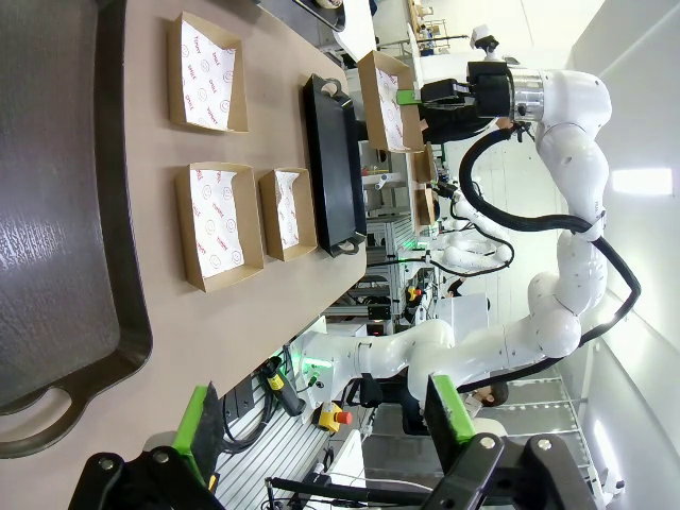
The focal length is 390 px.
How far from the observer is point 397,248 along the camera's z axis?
2622mm

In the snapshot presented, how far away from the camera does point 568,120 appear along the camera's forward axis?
493 mm

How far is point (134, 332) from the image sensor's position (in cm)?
32.7

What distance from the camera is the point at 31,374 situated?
0.739 feet

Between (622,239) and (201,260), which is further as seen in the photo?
(622,239)

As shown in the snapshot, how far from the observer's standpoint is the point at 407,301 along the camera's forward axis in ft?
9.03

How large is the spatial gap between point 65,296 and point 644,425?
3.51 m

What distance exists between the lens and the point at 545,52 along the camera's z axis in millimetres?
3601

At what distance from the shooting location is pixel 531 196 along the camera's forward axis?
4313 millimetres

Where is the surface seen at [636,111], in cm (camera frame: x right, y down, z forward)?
(247.0, -123.4, 225.8)

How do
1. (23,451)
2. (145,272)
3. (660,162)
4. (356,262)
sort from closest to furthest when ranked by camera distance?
(23,451) → (145,272) → (356,262) → (660,162)

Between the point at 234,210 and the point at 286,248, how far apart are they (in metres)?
0.17

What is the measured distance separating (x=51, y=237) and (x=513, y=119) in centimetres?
61.3

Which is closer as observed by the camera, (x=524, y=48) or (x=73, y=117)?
(x=73, y=117)

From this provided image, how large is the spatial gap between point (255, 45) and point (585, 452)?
14.631 ft

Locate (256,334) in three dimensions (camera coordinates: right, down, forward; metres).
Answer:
(-0.115, 0.107, 0.562)

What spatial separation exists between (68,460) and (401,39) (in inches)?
191.43

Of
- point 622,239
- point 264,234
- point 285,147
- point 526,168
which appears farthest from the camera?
point 526,168

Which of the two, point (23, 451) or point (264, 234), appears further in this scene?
point (264, 234)

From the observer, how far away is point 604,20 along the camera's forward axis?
2369 mm

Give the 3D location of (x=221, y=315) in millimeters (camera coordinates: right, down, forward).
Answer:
(-145, 68, 482)

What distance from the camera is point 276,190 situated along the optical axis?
57.0 cm

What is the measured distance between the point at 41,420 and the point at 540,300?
86.5 centimetres
